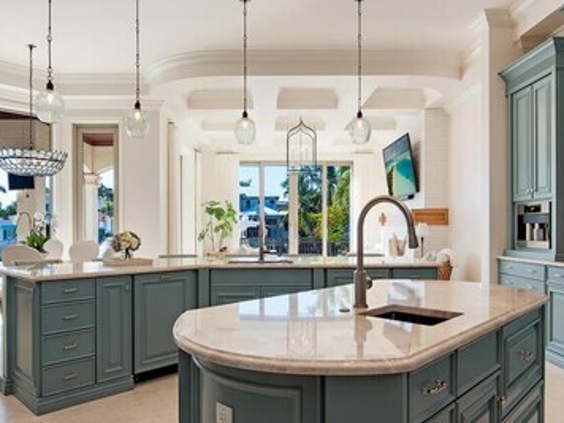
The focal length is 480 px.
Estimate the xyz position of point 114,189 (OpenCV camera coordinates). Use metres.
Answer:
(-2.49, -0.32, 7.07)

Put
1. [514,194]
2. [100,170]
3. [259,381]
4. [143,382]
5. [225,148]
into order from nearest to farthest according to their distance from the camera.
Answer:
1. [259,381]
2. [143,382]
3. [514,194]
4. [100,170]
5. [225,148]

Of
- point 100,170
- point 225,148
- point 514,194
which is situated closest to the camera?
point 514,194

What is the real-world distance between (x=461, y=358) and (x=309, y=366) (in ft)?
1.82

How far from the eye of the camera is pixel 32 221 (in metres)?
7.12

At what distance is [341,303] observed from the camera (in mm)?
2010

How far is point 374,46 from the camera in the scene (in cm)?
584

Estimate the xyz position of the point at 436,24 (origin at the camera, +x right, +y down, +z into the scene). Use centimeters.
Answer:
(164, -199, 528)

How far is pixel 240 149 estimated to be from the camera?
10511 mm

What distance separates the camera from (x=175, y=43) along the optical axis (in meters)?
5.72

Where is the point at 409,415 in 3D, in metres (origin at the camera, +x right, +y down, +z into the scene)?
(0.31, 0.50, 1.16)

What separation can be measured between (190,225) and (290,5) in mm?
5736

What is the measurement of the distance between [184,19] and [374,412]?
4.85 metres

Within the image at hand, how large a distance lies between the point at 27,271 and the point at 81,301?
1.37ft

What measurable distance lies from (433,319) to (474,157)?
4.86 m

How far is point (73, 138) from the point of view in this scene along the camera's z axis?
7273 millimetres

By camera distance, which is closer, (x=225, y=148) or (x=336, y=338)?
(x=336, y=338)

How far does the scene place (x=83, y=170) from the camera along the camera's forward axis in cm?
739

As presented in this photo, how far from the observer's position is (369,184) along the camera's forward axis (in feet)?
34.5

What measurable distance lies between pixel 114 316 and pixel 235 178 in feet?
23.4

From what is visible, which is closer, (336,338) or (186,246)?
(336,338)

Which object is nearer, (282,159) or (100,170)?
(100,170)

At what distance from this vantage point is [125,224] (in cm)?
692
